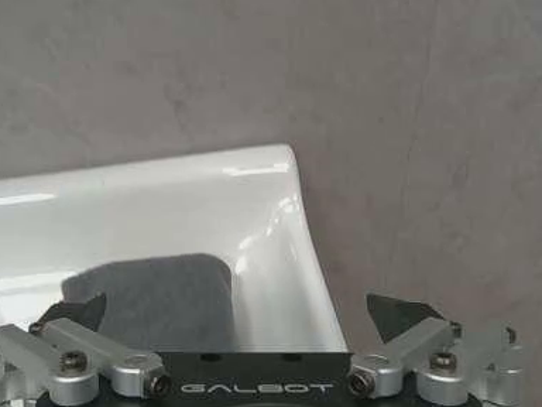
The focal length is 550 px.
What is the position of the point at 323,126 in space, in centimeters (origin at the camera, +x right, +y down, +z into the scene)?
(3.5, -5.3, 38.0)

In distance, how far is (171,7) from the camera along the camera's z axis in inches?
11.94

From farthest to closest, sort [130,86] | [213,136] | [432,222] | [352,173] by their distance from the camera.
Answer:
[432,222]
[352,173]
[213,136]
[130,86]

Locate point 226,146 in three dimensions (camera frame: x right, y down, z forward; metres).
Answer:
(-0.031, -0.040, 0.376)

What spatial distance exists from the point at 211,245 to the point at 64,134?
121 millimetres

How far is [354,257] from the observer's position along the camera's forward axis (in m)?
0.478

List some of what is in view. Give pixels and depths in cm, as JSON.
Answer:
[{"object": "towel", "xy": [154, 293], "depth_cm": 31.1}]

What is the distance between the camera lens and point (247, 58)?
1.097ft

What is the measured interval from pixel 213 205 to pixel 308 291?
3.44 inches

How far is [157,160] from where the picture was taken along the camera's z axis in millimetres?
371

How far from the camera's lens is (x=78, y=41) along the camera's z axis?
0.305 meters

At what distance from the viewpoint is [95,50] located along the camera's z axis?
311 mm

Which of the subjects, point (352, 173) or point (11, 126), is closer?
point (11, 126)

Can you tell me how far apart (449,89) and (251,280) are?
18.3 cm

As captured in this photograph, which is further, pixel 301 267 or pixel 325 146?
pixel 325 146

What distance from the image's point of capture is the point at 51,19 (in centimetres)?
29.3

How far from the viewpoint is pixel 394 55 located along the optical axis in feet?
1.159

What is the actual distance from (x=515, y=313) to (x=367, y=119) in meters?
0.308
